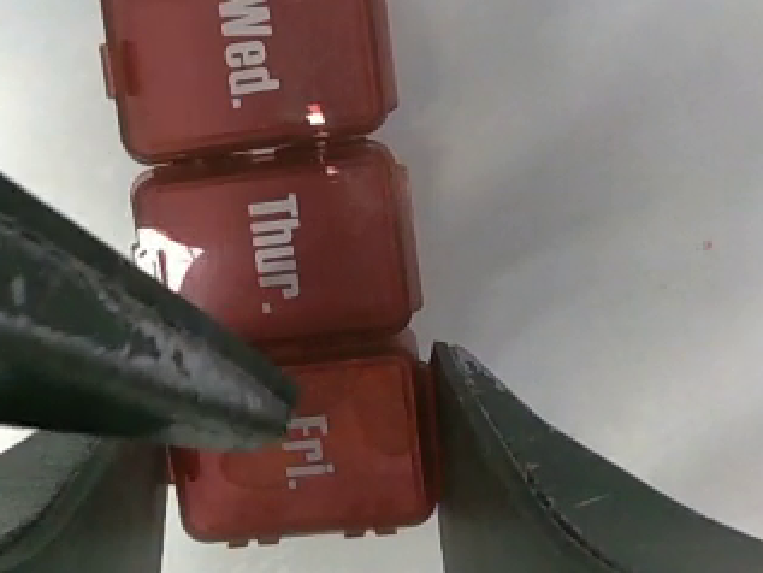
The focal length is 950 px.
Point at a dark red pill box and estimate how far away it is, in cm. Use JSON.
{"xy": [244, 46], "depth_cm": 13.5}
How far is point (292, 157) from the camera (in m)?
0.140
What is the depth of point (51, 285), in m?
0.061
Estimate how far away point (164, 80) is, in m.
0.136
